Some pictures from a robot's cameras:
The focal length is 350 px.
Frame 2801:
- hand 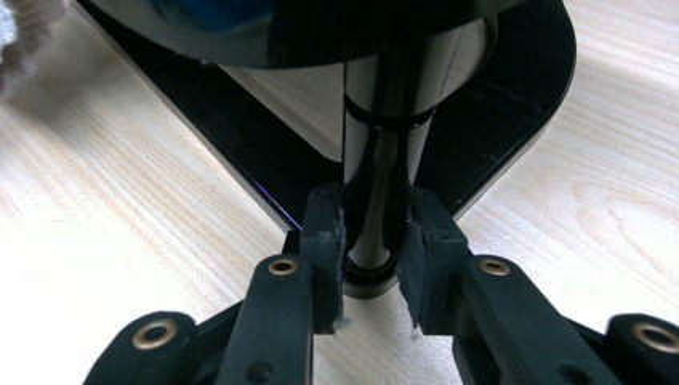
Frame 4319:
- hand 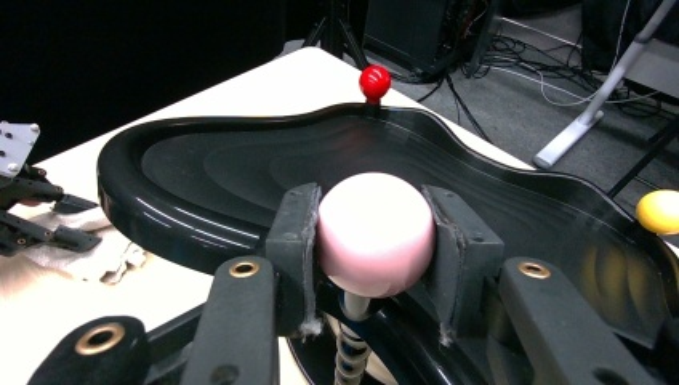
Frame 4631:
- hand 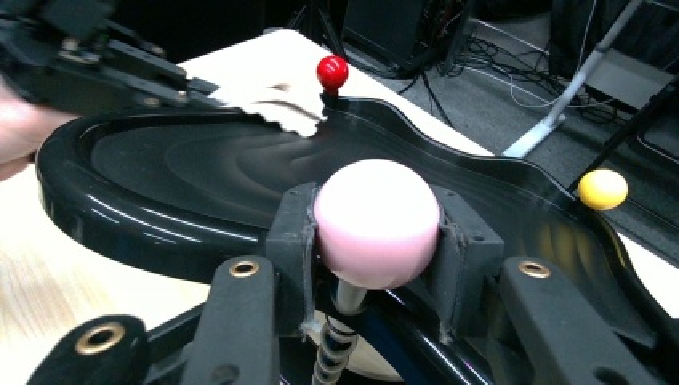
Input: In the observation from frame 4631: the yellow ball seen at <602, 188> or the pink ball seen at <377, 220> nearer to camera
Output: The pink ball
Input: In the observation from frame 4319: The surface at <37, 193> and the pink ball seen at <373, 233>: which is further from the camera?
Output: The surface at <37, 193>
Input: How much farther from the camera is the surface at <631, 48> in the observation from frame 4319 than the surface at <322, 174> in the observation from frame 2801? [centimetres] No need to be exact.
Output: 110 centimeters
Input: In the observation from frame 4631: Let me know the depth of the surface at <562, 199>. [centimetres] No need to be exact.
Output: 31 centimeters
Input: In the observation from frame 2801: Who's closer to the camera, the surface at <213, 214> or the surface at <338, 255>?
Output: The surface at <338, 255>
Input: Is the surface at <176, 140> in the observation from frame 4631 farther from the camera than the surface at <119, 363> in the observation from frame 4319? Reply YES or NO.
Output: YES
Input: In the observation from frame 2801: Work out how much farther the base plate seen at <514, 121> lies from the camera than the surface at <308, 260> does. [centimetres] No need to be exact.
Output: 7 centimeters
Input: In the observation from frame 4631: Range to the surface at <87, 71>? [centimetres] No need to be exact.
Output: 19 centimeters
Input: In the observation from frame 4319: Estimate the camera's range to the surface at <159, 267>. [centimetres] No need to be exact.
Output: 36 centimeters
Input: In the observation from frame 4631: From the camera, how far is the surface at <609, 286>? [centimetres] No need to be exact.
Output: 23 centimeters
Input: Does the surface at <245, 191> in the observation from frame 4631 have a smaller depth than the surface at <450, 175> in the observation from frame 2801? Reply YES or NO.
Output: NO
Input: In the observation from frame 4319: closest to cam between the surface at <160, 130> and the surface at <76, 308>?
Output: The surface at <160, 130>
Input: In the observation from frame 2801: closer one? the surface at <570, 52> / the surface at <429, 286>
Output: The surface at <429, 286>
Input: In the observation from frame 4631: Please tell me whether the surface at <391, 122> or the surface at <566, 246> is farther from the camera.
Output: The surface at <391, 122>
